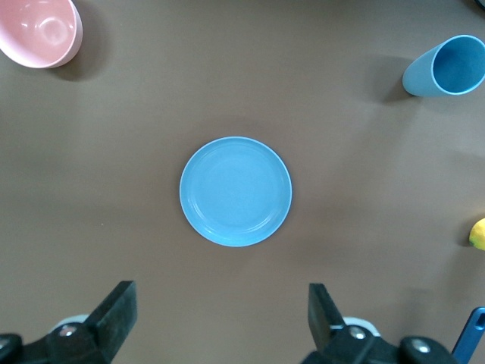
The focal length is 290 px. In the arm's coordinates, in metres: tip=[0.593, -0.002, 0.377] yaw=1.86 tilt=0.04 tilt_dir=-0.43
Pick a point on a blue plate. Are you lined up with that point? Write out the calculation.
Blue plate: at (235, 182)
Spot straight below the gripper: (241, 185)
Offset right in the picture ≈ -0.013 m
Offset up in the picture ≈ 0.006 m
Picture right, in the arm's axes = (cos(yaw), sin(yaw)) = (cos(1.86), sin(1.86)) = (-0.285, 0.958)
Picture up, in the arm's axes = (-sin(yaw), cos(yaw)) = (-0.958, -0.285)
Move = offset right · picture right + offset up · picture up = -0.013 · (-0.285, 0.958) + 0.006 · (-0.958, -0.285) = (-0.002, -0.014) m
New position = tip + move = (0.593, -0.002) + (-0.002, -0.014) = (0.591, -0.016) m
Length of the move = √((-0.002)² + (-0.014)²) = 0.014 m
Lined up (within 0.02 m)? 0.014 < 0.02, so yes
